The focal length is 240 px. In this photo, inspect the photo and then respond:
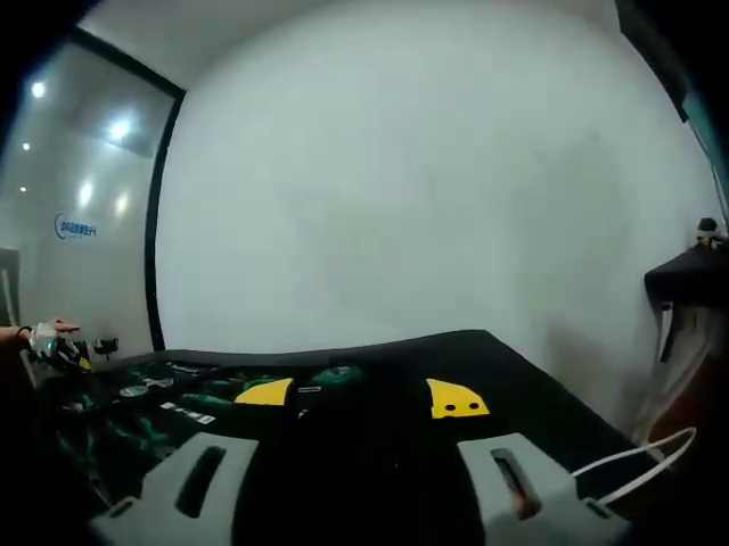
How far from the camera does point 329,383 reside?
0.256m

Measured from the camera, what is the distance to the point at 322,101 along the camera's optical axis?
638 mm

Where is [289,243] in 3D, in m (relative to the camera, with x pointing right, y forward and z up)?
(-0.198, 0.649, 0.079)

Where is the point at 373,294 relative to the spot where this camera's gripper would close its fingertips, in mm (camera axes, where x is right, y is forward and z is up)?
(18, 459, 2)

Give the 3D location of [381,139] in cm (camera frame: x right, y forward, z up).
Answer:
(5.4, 58.7, 36.3)

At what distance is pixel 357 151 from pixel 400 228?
24.9 centimetres

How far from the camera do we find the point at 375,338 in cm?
58.4

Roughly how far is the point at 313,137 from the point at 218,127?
0.534 m

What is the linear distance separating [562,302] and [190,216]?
127.3 cm

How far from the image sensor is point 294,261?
645mm

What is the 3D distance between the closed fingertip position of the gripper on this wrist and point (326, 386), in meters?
0.145

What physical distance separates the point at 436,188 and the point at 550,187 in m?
0.325

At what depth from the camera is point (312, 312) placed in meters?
0.629

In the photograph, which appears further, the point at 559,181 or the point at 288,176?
the point at 288,176

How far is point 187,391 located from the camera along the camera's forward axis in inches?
9.35

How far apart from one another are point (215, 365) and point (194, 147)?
1.001 metres

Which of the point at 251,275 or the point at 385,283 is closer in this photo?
the point at 385,283

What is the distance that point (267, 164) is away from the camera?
682 millimetres

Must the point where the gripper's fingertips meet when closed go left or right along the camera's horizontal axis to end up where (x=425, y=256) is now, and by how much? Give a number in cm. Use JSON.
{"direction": "right", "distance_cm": 14.0}

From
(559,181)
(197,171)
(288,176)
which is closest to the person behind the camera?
(559,181)

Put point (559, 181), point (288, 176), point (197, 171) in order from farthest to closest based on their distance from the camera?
1. point (197, 171)
2. point (288, 176)
3. point (559, 181)

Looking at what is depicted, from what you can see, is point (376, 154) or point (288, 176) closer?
point (376, 154)

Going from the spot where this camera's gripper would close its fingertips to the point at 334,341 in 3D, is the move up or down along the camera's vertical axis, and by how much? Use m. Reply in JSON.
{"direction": "down", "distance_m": 0.126}

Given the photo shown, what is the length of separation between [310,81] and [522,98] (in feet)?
2.357

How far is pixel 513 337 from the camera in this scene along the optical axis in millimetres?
491

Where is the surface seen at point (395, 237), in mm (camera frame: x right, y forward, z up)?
(83, 574, 85)

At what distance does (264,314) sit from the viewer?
0.669 meters
